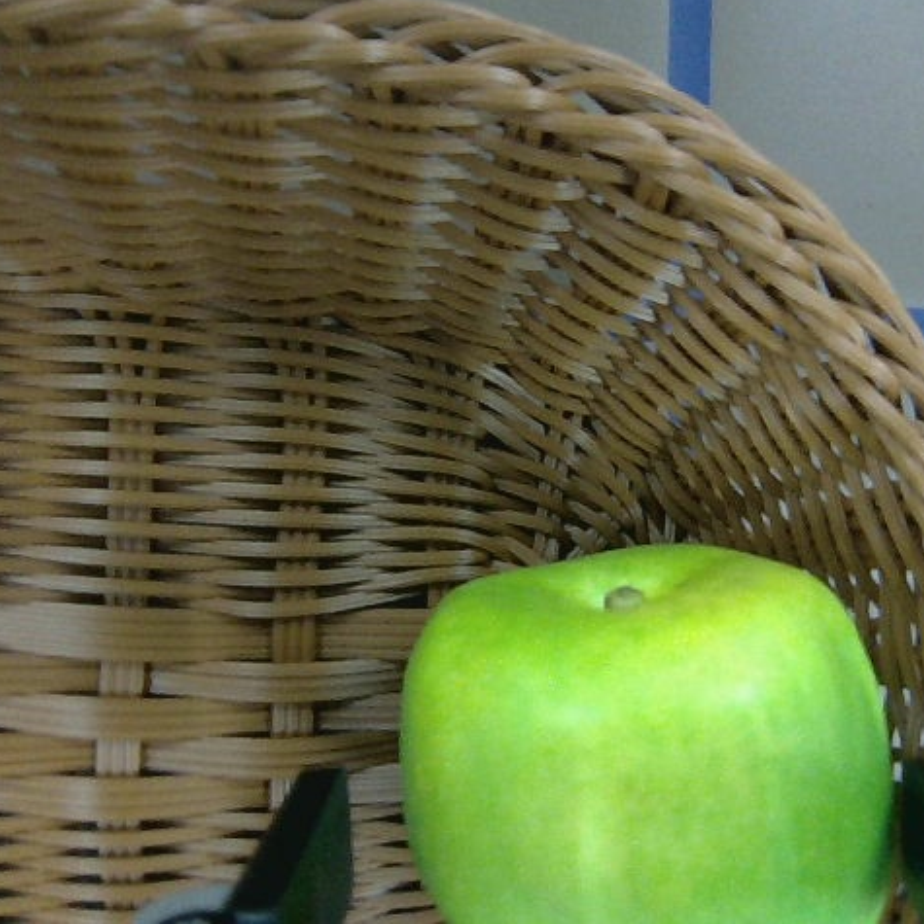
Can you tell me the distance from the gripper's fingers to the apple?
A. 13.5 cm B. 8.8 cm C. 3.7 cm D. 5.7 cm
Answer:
C.
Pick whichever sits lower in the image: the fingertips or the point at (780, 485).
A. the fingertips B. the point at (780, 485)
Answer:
A.
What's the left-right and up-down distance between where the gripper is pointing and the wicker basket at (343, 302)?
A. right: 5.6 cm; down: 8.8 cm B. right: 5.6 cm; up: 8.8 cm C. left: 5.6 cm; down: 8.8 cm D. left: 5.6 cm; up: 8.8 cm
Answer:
D.
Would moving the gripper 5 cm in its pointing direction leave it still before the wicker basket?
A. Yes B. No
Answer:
B.
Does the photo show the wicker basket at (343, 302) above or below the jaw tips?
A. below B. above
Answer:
B.
